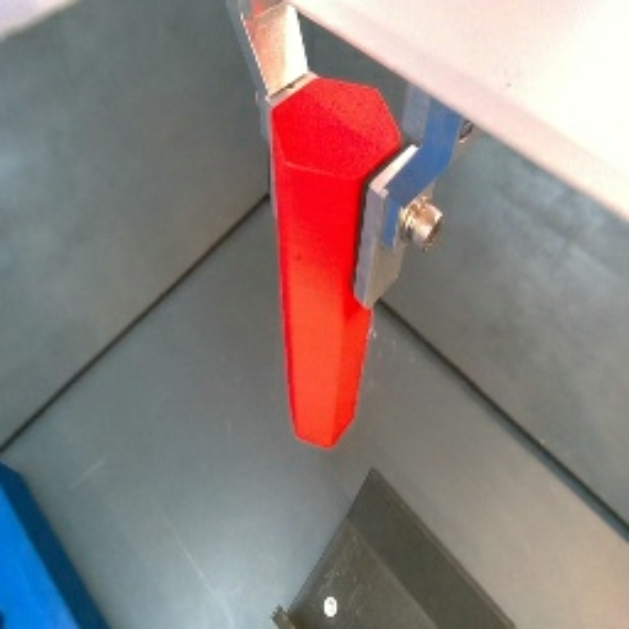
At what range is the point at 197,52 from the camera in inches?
15.83

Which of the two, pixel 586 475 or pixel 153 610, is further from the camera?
pixel 586 475

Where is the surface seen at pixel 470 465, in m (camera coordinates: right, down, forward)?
(0.141, 0.096, 0.331)

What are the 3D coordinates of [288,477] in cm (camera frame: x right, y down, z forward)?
(-1.6, 10.3, 32.7)

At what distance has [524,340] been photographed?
33.1 centimetres

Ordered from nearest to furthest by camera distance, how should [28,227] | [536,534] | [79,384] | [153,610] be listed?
1. [153,610]
2. [536,534]
3. [28,227]
4. [79,384]

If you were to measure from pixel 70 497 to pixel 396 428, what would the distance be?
0.28 metres

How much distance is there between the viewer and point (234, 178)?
43.5 centimetres

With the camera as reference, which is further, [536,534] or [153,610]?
[536,534]

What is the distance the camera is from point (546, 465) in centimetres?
33.0

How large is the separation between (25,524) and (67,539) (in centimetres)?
4.2

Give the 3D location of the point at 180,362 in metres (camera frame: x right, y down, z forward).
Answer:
(-0.123, 0.033, 0.374)

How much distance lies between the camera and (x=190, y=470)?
33.0 centimetres

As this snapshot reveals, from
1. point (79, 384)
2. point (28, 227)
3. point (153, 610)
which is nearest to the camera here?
point (153, 610)

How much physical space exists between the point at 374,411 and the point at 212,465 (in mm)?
148

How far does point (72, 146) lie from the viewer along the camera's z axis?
1.139 feet

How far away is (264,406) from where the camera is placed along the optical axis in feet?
1.17

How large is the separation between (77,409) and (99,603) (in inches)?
5.14

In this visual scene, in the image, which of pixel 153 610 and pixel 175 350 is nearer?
pixel 153 610

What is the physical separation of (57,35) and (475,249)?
39.9cm

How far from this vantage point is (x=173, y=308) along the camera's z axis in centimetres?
40.0

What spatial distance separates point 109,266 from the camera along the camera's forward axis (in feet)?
1.22

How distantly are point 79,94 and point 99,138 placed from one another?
31 mm
